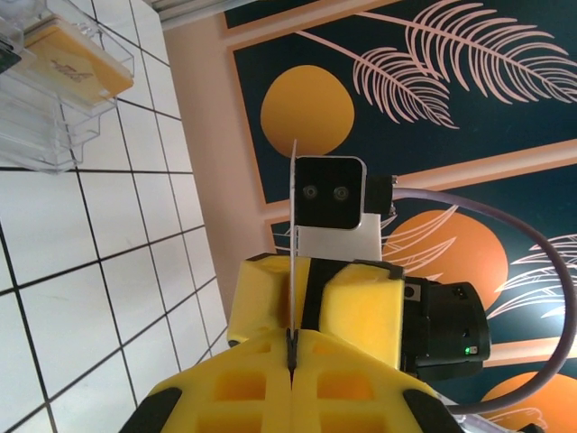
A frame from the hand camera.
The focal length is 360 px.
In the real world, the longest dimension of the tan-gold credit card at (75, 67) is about 8.6cm.
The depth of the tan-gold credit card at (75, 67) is 29.0cm.
